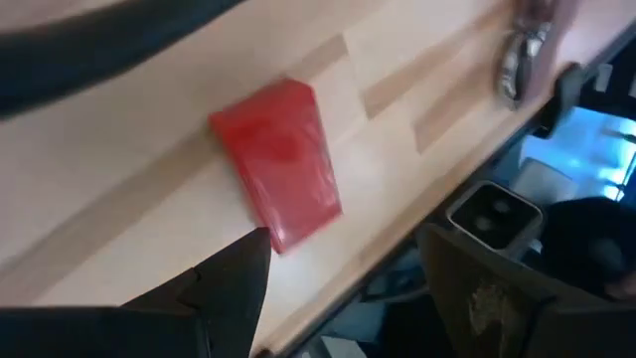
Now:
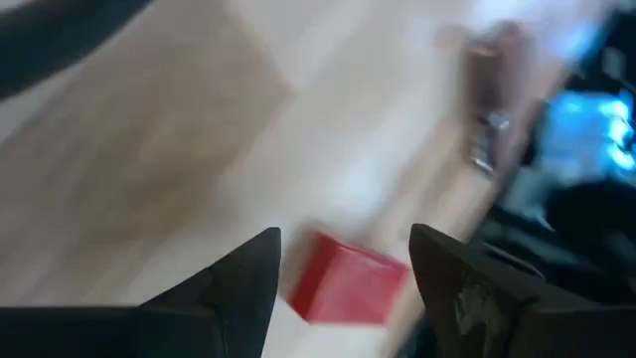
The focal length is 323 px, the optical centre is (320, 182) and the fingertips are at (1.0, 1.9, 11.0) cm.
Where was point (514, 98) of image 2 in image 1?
[562, 11]
